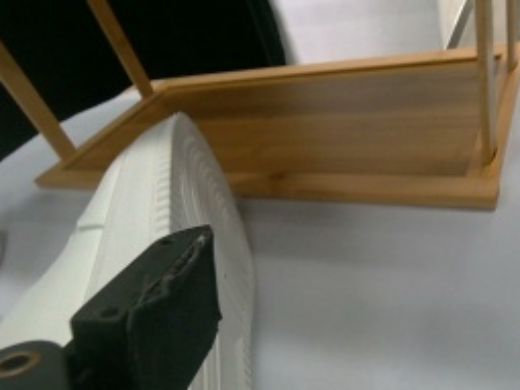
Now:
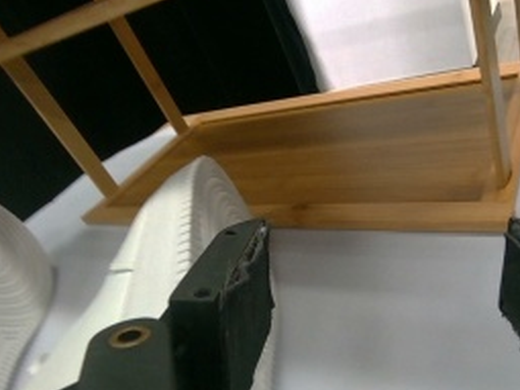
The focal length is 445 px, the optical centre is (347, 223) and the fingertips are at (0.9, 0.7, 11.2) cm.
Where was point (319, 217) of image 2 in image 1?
[297, 187]
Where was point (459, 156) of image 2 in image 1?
[443, 132]
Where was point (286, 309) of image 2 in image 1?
[263, 281]
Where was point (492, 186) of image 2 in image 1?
[477, 163]
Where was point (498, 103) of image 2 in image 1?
[490, 81]
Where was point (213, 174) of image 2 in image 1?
[190, 133]
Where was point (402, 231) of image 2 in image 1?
[385, 204]
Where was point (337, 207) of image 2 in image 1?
[316, 177]
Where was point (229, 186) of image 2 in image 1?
[206, 148]
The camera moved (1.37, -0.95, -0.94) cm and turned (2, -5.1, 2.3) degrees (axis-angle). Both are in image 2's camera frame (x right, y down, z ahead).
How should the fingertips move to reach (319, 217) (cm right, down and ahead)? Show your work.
Same point in image 1: (297, 187)
Lens distortion: small
Without the rotation = (297, 187) rotated by (-2, 5.1, -2.3) degrees = (336, 204)
Shift in x = 336 - 319 = 17 px
Pixels from centre = 336 - 347 = -11 px
Depth = (focal length * move right - pixels from centre * move ahead) / shift = (445 * 1.37 - (-11) * (-0.94)) / 17 = (609.65 - 10.34) / 17 = 599.31 / 17 = 35.3 cm
Right of the camera = (x - centre x) * depth / focal length = (319 - 347) * 35.3 / 445 = -2.2 cm
Down from the camera = (y - centre y) * depth / focal length = (217 - 223) * 35.3 / 445 = -0.5 cm
Offset = (right, down, depth) - fingertips = (-2.2, -0.5, 35.3) - (0.9, 0.7, 11.2) = (-3.1, -1.2, 24.1) cm
Would the fingertips close on that exact spot? no
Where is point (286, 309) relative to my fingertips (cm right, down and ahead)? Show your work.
Same point in image 1: (263, 281)
Lens distortion: small
Without the rotation = (263, 281) rotated by (-2, 5.1, -2.3) degrees = (306, 299)
Shift in x = 306 - 286 = 20 px
Pixels from centre = 306 - 347 = -41 px
Depth = (focal length * move right - pixels from centre * move ahead) / shift = (445 * 1.37 - (-41) * (-0.94)) / 20 = (609.65 - 38.54) / 20 = 571.11 / 20 = 28.6 cm
Right of the camera = (x - centre x) * depth / focal length = (286 - 347) * 28.6 / 445 = -3.9 cm
Down from the camera = (y - centre y) * depth / focal length = (309 - 223) * 28.6 / 445 = 5.5 cm
Offset = (right, down, depth) - fingertips = (-3.9, 5.5, 28.6) - (0.9, 0.7, 11.2) = (-4.8, 4.8, 17.4) cm
Would the fingertips close on that exact spot? no
